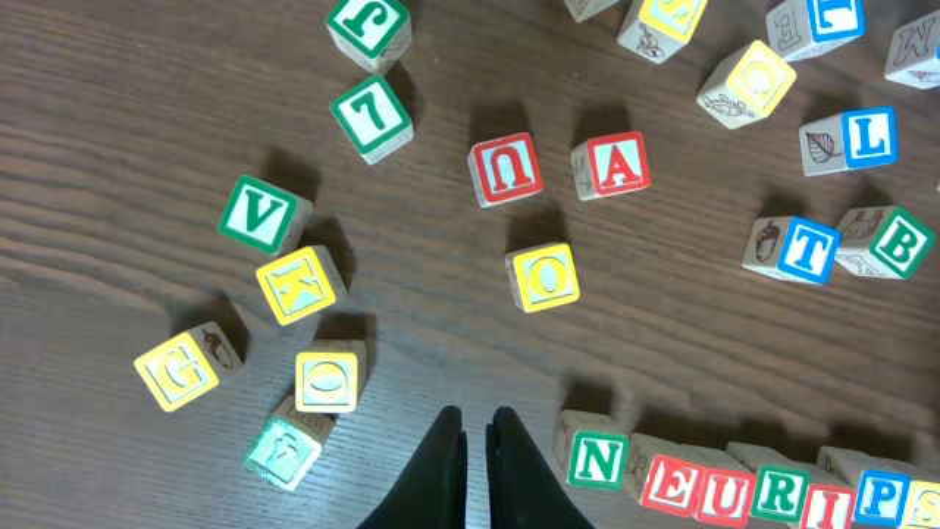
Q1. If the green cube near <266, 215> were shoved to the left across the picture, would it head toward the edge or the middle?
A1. The edge

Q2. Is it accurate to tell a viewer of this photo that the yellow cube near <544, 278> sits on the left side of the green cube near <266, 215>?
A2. No

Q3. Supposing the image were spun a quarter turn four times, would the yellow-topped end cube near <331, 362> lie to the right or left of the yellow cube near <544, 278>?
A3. Left

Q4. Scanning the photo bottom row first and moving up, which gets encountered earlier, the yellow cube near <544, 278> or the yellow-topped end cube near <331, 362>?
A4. The yellow-topped end cube

